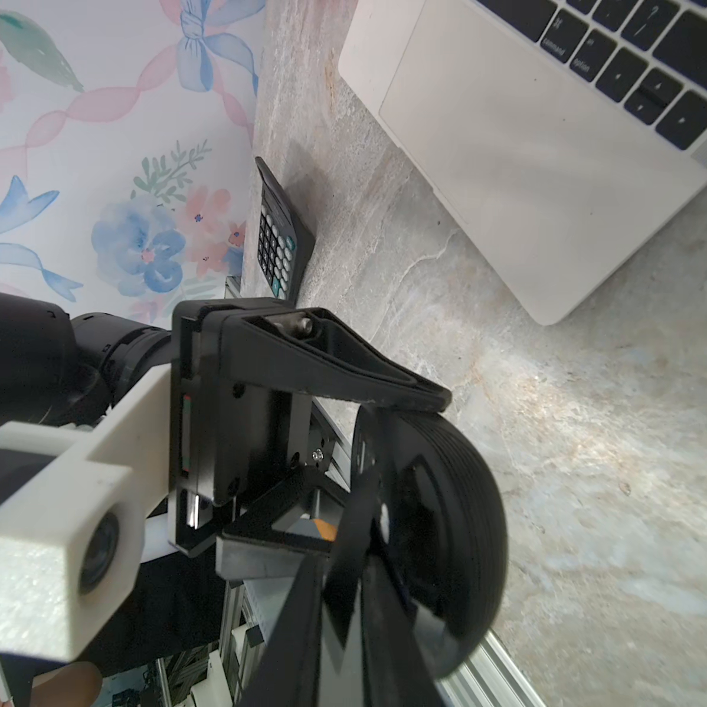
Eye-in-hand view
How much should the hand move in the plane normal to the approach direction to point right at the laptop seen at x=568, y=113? Right by 4.6 inches; up by 4.0 inches
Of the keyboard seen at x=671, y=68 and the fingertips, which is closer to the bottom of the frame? The fingertips
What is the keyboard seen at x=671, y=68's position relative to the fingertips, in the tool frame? Right by 5.6 inches; up by 4.5 inches; forward by 5.7 inches
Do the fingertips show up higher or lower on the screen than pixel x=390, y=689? Higher
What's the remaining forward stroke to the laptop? 7.0 inches
